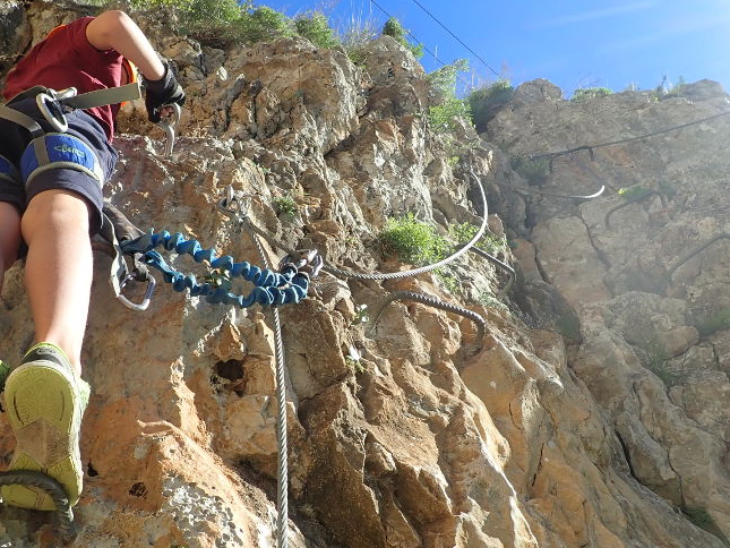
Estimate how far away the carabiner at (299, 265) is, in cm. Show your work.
Edge pixels: (281, 263), (323, 263)
Actual size ≈ 24.1 cm
Apparent size = 323 - 281 = 42 px
Focal length ≈ 650 px
Depth = focal length · actual size / apparent size = 650 · 24.1 / 42 = 373.0 cm
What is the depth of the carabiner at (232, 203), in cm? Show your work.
Edge pixels: (231, 184), (231, 216)
Actual size ≈ 17.6 cm
Apparent size = 216 - 184 = 32 px
Depth = focal length · actual size / apparent size = 650 · 17.6 / 32 = 357.5 cm
